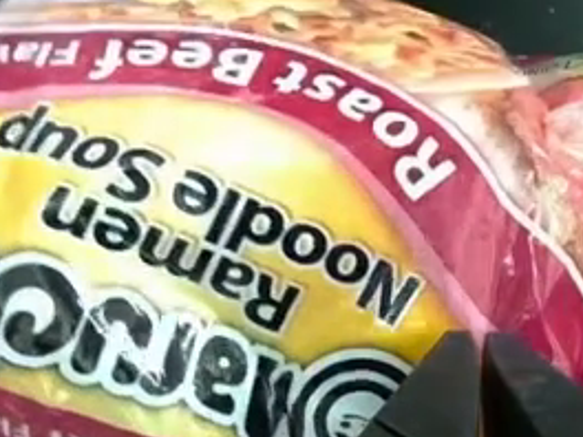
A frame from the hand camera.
Query: Is the surface at <12, 354> located more distant from the camera compared to the surface at <133, 1>? (yes/no)
Result: no
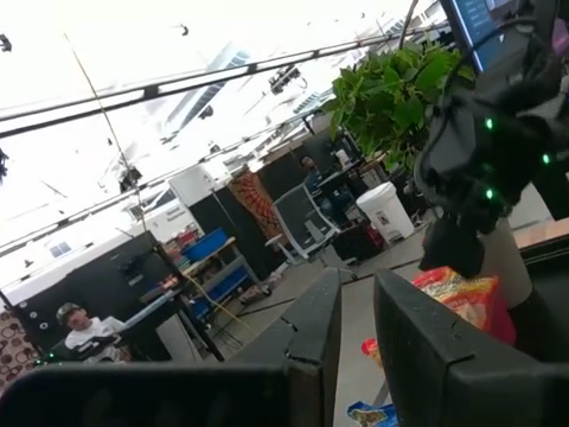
Query: Is the surface at <249, 159> located more distant from the camera compared to the surface at <319, 352>? (yes/no)
Result: yes
